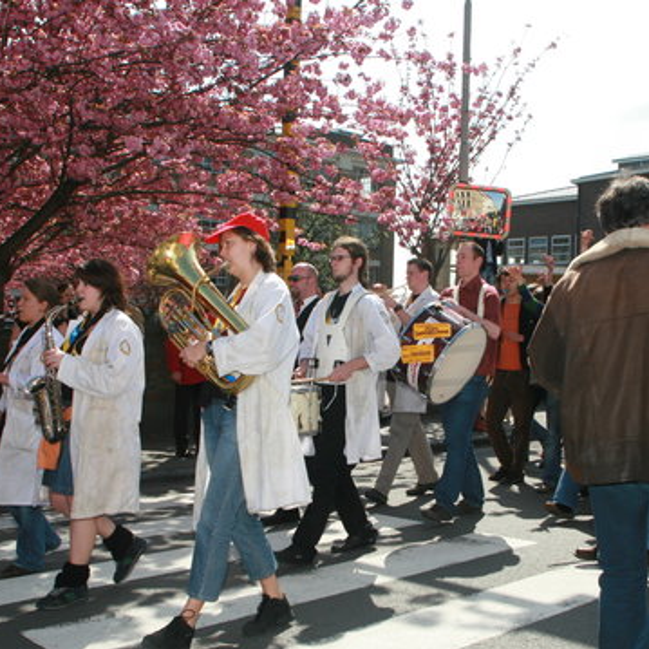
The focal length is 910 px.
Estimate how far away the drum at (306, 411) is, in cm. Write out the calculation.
Endpoints: (305, 380), (307, 436)
Physical span: about 32.4 cm
Span in pixels = sqrt((307 - 305)^2 + (436 - 380)^2) = 56 px
Depth = focal length * physical span / span in pixels = 910 * 32.4 / 56 = 526.5 cm
